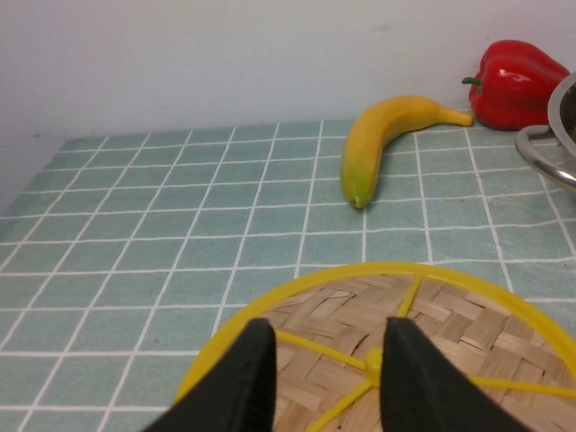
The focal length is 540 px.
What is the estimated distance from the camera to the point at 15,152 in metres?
0.666

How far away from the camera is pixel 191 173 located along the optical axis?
0.537 meters

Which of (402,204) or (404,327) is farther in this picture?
(402,204)

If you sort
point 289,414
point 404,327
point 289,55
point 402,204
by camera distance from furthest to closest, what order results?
1. point 289,55
2. point 402,204
3. point 289,414
4. point 404,327

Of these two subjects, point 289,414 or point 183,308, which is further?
point 183,308

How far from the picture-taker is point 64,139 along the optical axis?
64.9 cm

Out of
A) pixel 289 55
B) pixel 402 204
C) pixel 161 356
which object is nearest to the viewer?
pixel 161 356

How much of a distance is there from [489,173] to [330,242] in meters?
0.162

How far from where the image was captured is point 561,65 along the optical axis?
1.778 feet

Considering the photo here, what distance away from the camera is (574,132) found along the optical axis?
0.398 meters

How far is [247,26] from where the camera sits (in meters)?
0.548

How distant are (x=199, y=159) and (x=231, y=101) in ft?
0.276

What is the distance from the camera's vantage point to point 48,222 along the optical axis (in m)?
0.493

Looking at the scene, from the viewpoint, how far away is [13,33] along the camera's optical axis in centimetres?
57.5

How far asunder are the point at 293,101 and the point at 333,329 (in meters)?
0.335

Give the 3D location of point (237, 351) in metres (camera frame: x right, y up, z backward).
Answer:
(-0.009, -0.024, -0.098)

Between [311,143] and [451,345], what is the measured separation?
1.014 feet

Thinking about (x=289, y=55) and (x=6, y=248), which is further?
(x=289, y=55)

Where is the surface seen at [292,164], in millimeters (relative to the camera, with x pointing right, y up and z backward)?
(4, 50, -528)

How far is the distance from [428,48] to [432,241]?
9.46 inches

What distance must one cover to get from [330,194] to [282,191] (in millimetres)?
44

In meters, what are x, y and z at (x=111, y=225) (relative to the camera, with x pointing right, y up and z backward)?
(-0.151, -0.009, -0.476)

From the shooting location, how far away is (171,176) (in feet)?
1.771
